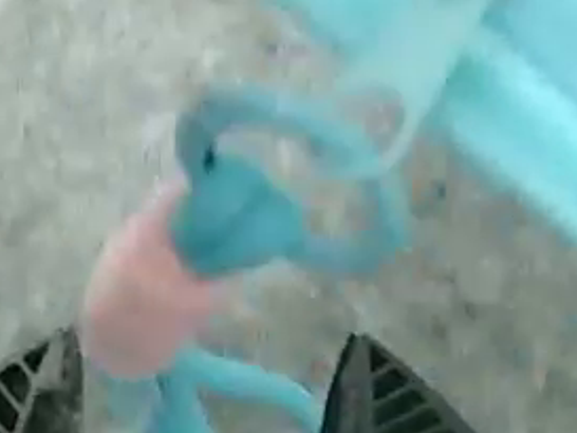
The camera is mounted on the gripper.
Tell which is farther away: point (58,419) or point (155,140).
point (155,140)
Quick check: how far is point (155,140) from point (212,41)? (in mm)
37
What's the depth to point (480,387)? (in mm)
229
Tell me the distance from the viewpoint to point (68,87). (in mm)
244
